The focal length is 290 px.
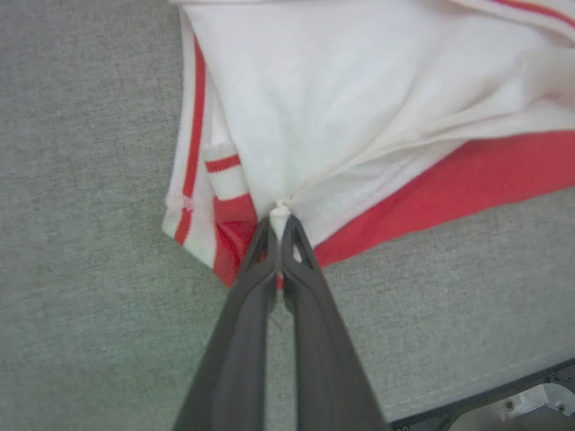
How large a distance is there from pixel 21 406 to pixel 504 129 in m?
0.199

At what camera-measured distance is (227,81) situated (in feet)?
0.310

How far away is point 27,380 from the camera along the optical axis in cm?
9.7

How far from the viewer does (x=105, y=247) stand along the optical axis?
99 mm

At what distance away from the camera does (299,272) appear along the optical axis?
7.8 centimetres

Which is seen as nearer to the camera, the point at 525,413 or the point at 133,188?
the point at 133,188

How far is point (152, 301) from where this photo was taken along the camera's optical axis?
10.1 cm

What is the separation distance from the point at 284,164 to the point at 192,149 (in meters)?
0.032

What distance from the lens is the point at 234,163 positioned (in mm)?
96

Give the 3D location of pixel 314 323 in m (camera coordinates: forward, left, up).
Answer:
(0.066, -0.006, -0.024)

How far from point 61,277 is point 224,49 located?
0.098m

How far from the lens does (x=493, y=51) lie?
0.336 feet

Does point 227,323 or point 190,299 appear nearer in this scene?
point 227,323

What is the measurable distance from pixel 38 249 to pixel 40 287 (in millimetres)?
13

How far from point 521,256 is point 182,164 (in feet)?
0.437

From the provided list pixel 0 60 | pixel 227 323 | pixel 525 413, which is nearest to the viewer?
pixel 227 323

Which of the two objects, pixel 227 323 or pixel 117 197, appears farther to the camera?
pixel 117 197

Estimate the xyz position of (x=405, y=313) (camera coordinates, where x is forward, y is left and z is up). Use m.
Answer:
(0.113, -0.044, -0.037)

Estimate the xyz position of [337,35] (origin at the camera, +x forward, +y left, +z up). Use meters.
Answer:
(0.099, -0.017, 0.062)

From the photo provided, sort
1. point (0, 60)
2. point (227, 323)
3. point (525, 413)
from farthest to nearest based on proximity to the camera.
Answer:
point (525, 413)
point (0, 60)
point (227, 323)

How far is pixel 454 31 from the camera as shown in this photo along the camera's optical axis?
103 mm

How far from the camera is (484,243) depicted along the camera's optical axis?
0.115 meters

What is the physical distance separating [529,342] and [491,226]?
5.0 centimetres
